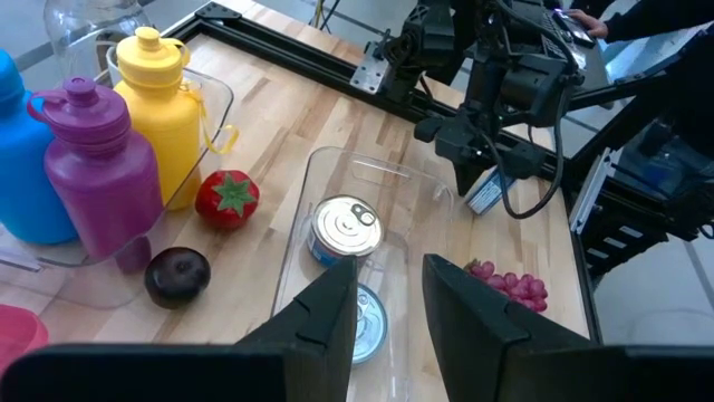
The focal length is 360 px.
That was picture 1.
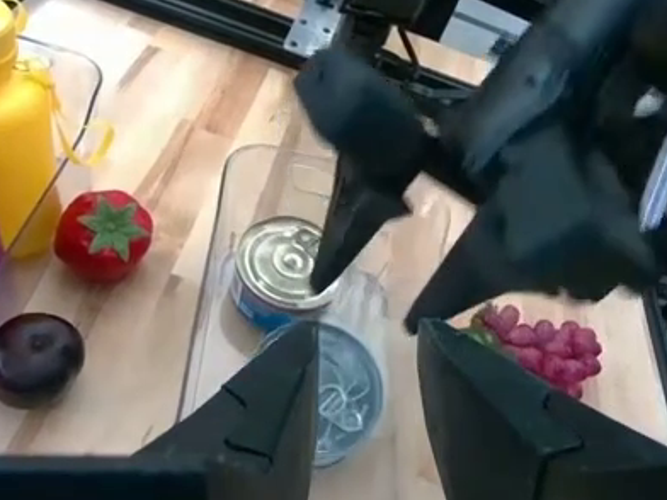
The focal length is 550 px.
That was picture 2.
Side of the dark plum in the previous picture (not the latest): left.
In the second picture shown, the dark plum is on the left.
